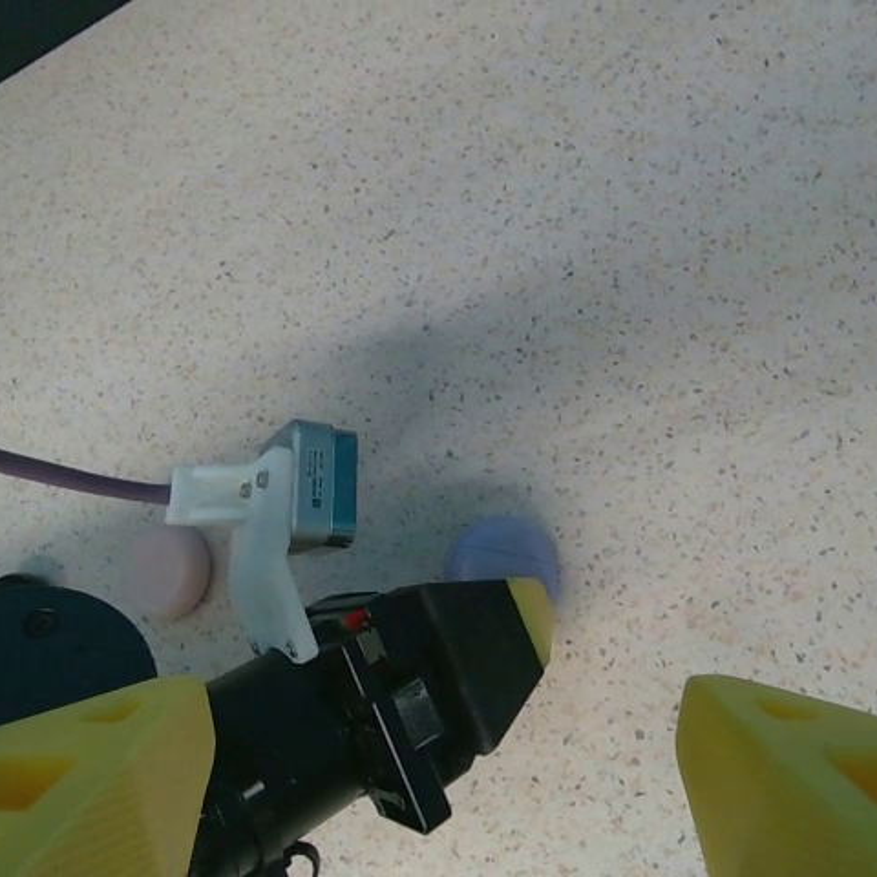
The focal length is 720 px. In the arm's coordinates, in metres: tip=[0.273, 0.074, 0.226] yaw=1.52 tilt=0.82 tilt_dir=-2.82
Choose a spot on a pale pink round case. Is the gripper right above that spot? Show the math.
Pale pink round case: at (169, 574)
Going straight down, the gripper lands at: (638, 677)
Gap right in the image ≈ -0.226 m
Gap up in the image ≈ 0.050 m
Image right, in the arm's axes = (cos(yaw), sin(yaw)) = (cos(1.52), sin(1.52)) = (0.051, 0.999)
Image up, in the arm's axes = (-sin(yaw), cos(yaw)) = (-0.999, 0.051)
Move = gap right * image right + gap up * image up = -0.226 * (0.051, 0.999) + 0.050 * (-0.999, 0.051) = (-0.061, -0.223) m
New position = tip + move = (0.273, 0.074) + (-0.061, -0.223) = (0.212, -0.149) m
Distance to move = sqrt((-0.061)^2 + (-0.223)^2) = 0.231 m
Lined up (within 0.02 m)? 0.231 >= 0.02, so no
